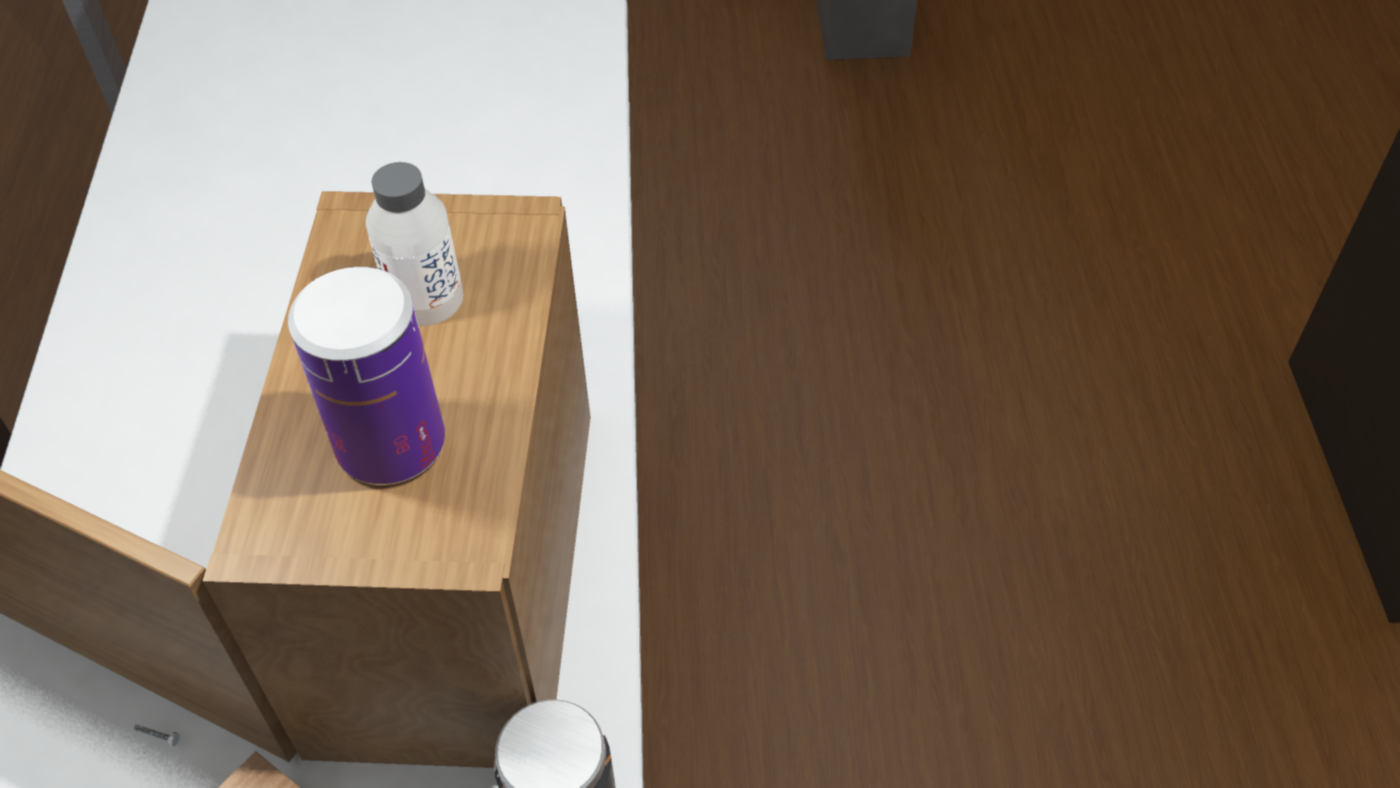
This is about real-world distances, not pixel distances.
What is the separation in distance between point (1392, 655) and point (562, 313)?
156.4 centimetres

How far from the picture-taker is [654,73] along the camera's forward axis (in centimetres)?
285.9

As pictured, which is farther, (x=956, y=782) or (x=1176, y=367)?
(x=1176, y=367)

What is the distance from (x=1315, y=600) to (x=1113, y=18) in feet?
4.479

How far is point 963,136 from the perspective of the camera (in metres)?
2.730

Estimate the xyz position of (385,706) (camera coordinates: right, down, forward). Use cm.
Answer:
(-20.0, 19.9, 91.8)

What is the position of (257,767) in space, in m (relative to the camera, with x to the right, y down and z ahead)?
(-0.287, 0.243, 0.935)

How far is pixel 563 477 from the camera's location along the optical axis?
1.017m

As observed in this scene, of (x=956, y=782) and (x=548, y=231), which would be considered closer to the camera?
(x=548, y=231)

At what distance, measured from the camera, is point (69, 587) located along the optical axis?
921 mm

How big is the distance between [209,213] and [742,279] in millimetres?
1296

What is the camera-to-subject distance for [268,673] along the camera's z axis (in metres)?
0.890

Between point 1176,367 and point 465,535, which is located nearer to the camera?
point 465,535

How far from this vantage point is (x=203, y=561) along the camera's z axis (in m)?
1.091

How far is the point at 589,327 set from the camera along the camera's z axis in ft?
4.041

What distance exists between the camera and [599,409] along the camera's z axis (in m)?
1.176

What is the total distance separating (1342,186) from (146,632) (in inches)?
92.79
